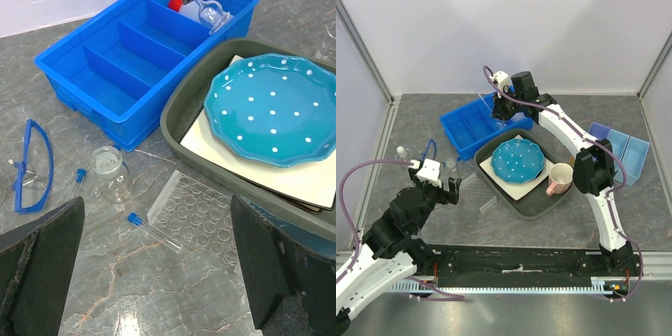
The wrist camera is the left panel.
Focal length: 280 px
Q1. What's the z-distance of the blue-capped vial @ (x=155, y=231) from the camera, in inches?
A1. Maybe 14.5in.

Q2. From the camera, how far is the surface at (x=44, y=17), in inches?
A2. The camera is 22.9in from the surface at (x=44, y=17).

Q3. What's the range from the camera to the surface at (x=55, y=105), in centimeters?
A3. I'd estimate 48.4cm.

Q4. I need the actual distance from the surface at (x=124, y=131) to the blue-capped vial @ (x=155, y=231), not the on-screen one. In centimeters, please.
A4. It comes to 14.5cm.

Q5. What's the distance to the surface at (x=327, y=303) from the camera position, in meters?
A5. It's about 0.065m away.

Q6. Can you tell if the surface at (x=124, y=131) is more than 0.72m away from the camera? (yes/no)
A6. No.

